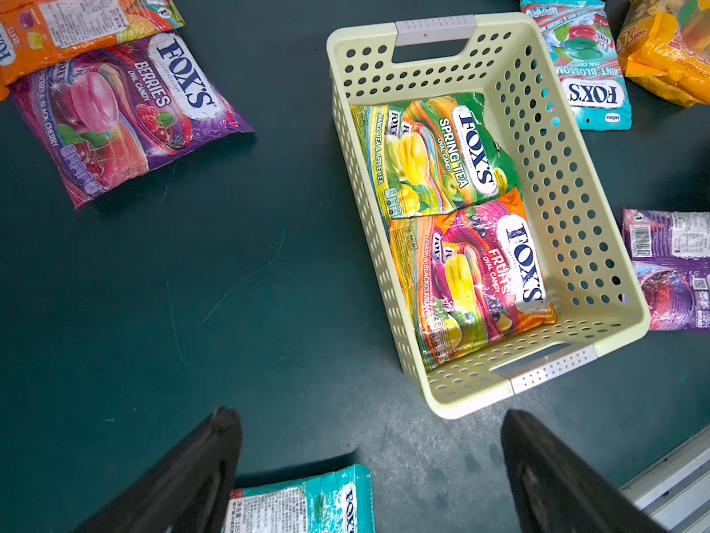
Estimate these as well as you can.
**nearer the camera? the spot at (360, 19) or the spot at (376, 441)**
the spot at (376, 441)

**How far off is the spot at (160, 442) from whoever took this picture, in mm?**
252 millimetres

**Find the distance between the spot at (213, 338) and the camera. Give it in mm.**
269 millimetres

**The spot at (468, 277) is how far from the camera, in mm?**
281 millimetres

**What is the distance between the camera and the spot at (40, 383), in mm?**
249 millimetres

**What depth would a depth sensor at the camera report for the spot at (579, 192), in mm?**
264 millimetres

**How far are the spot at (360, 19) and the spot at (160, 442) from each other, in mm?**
439 millimetres

